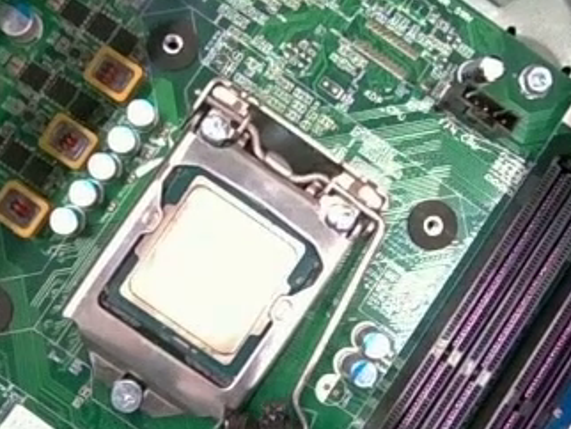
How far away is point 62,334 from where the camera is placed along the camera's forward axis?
0.16 meters

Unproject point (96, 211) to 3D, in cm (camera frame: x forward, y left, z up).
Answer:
(15.9, 4.4, 0.1)

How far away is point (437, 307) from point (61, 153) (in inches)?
3.73

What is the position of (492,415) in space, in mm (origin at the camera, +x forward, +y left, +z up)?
(169, -47, -46)

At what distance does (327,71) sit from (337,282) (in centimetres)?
5.0

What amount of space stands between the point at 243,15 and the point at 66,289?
0.252 feet

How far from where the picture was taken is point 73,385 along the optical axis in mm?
159

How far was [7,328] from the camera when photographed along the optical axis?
156mm

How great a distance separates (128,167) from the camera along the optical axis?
0.524 feet

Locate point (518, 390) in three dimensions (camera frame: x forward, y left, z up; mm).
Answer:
(167, -52, -40)

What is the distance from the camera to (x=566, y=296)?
0.567 ft

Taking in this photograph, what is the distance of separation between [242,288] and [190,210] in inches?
0.83

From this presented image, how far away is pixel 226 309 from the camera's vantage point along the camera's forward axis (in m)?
0.16

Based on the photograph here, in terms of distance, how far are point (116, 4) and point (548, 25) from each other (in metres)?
0.11

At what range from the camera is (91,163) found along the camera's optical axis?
0.498ft

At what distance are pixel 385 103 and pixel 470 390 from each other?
0.07 meters

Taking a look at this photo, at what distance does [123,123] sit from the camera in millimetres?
158

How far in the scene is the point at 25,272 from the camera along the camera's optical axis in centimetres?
15.7
